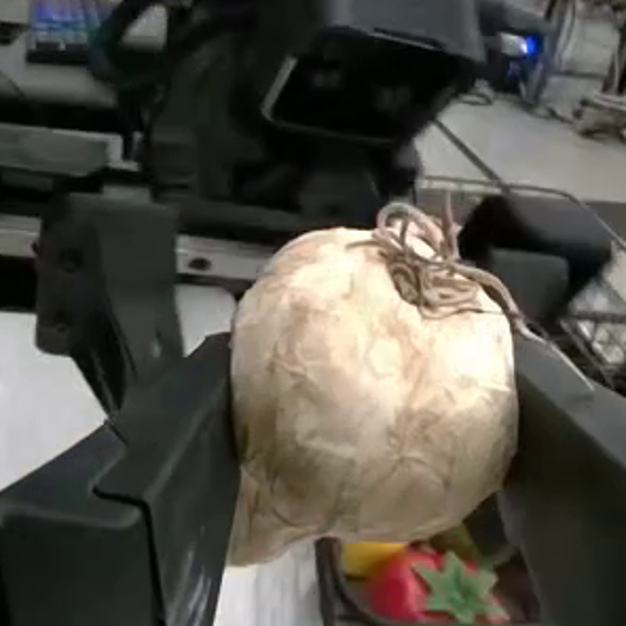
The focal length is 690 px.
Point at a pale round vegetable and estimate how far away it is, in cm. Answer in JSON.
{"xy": [371, 375], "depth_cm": 8.8}
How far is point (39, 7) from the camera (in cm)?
120.1
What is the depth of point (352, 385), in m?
0.09
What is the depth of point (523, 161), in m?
3.78
